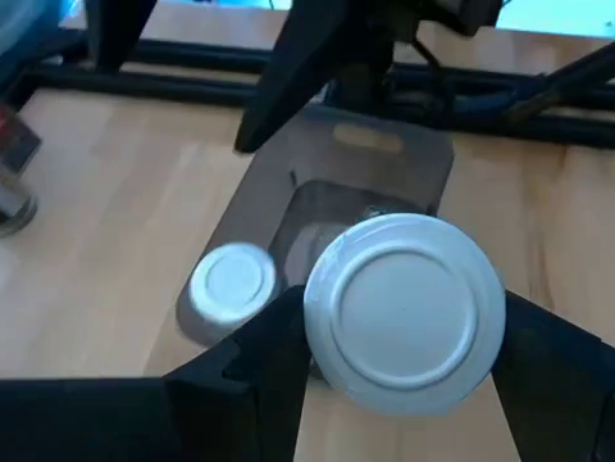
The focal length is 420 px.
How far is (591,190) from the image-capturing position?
0.358 metres

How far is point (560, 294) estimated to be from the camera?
311mm

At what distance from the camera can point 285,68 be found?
145mm

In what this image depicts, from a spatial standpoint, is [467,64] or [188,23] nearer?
[467,64]

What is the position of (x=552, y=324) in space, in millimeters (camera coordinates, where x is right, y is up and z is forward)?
(48, -18, 77)

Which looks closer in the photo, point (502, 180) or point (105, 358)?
point (105, 358)

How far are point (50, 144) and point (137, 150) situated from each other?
9.2 cm

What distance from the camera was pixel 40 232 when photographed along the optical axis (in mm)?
387

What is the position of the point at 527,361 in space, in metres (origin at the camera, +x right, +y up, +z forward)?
(0.043, -0.025, 0.076)

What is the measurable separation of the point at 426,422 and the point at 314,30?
254 millimetres

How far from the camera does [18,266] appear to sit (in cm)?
37.1

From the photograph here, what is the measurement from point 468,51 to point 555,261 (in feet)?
0.893

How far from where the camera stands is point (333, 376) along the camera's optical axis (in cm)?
9.1

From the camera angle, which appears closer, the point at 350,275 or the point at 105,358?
the point at 350,275

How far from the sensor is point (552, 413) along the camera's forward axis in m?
0.068

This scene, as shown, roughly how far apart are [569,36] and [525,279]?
33.9 centimetres

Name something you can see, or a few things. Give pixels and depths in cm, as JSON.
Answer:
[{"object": "white lid", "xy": [404, 315], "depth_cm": 8.6}]

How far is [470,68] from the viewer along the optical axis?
1.481ft
